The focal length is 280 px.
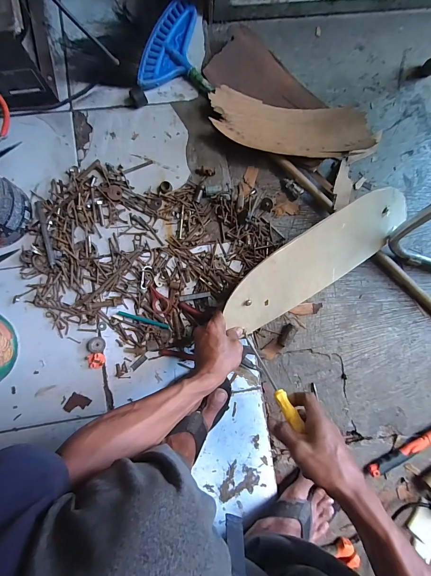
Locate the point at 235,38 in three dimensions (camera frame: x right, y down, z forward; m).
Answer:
(0.042, -0.516, 0.584)

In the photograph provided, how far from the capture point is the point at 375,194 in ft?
1.536

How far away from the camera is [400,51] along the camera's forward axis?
62.7 cm

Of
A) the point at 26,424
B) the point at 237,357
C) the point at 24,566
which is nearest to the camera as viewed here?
the point at 24,566

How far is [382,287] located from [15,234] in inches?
28.85

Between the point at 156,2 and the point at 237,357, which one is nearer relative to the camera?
the point at 237,357

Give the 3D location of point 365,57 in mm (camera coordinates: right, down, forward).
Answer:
(331, -509, 622)

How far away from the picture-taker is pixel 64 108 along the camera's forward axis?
1.839 feet

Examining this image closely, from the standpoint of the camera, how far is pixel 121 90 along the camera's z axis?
573mm

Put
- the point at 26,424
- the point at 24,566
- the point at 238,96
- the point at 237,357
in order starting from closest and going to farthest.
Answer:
the point at 24,566 → the point at 237,357 → the point at 26,424 → the point at 238,96

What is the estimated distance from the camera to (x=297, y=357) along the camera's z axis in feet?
1.890

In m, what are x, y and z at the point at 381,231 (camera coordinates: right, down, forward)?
(0.319, -0.108, 0.540)

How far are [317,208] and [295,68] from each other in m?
0.314

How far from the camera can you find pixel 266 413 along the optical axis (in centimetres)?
56.2

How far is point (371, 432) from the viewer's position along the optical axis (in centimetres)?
57.3

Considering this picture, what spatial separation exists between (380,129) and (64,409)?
33.73 inches

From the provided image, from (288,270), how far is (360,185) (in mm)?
295

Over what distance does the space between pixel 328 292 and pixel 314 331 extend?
0.088 metres

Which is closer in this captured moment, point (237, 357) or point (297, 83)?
point (237, 357)

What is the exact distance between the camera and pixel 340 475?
333 mm

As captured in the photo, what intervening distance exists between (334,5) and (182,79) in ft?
1.194

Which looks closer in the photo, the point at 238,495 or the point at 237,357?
the point at 237,357

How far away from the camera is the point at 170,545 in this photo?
14.7 centimetres
